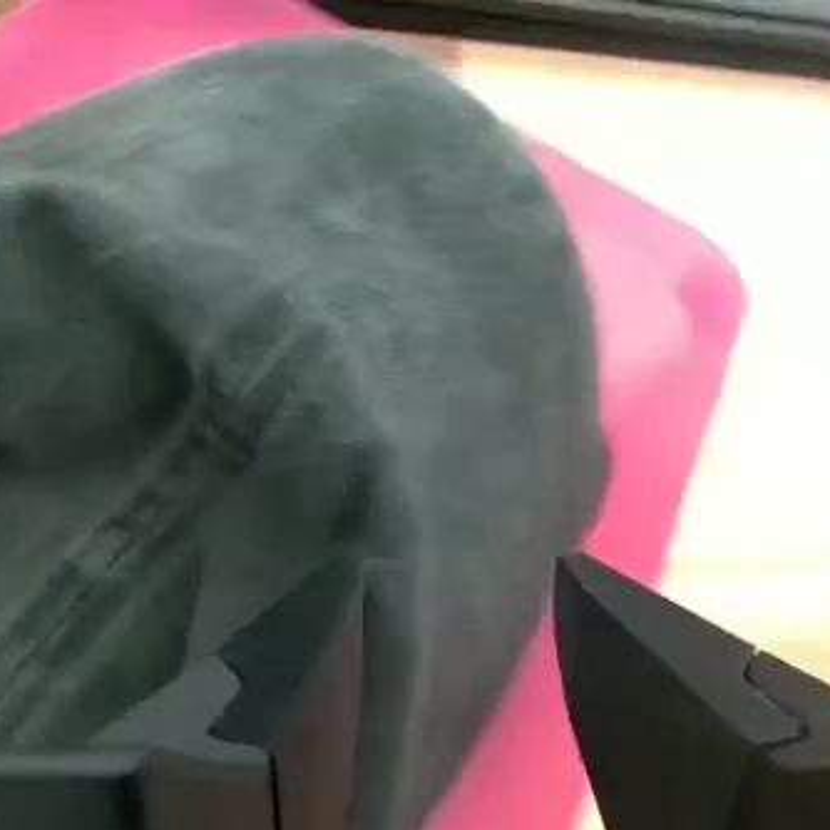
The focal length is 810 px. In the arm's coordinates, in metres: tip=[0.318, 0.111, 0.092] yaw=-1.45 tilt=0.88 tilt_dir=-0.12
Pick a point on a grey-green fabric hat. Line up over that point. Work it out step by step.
Grey-green fabric hat: pixel (85, 373)
Spot straight below the gripper: (395, 656)
Gap right in the picture ≈ -0.057 m
Gap up in the picture ≈ 0.044 m
Picture right, in the arm's axes = (cos(yaw), sin(yaw)) = (cos(-1.45), sin(-1.45)) = (0.121, -0.993)
Picture up, in the arm's axes = (-sin(yaw), cos(yaw)) = (0.993, 0.121)
Move = gap right × picture right + gap up × picture up = -0.057 × (0.121, -0.993) + 0.044 × (0.993, 0.121) = (0.037, 0.062) m
Target = tip + move = (0.318, 0.111) + (0.037, 0.062) = (0.355, 0.173) m
Length of the move = √(0.037² + 0.062²) = 0.072 m
Lined up to begin with (within 0.02 m)? 0.072 ≥ 0.02, so no
